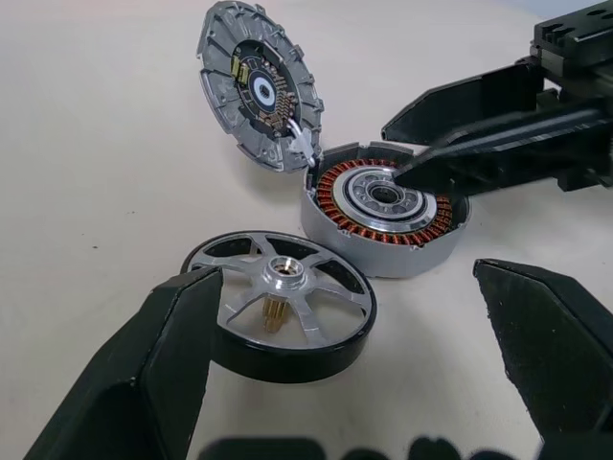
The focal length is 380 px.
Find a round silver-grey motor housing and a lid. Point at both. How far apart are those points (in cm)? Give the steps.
Round silver-grey motor housing: pixel (395, 230), depth ≈ 18.2 cm
Lid: pixel (264, 103), depth ≈ 19.2 cm
Gap across the image ≈ 9.1 cm
Depth gap = 19.2 − 18.2 = 1.0 cm
Straight-line distance = √(gap across the image² + depth gap²) = √(9.1² + 1.0²) = 9.2 cm
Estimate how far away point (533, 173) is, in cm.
14.0
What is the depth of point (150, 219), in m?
0.198
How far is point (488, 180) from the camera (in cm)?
14.3
